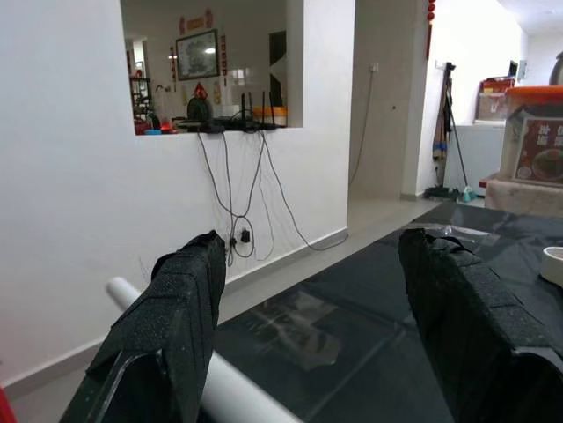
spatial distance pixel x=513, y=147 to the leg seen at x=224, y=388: 43 inches.
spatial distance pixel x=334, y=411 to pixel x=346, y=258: 11 inches.
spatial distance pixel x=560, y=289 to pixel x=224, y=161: 52 inches.
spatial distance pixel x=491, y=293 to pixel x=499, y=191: 45 inches.
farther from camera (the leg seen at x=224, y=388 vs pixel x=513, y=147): Pixel x=513, y=147.
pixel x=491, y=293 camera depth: 3 inches.
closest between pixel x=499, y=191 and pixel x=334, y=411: Pixel x=334, y=411.
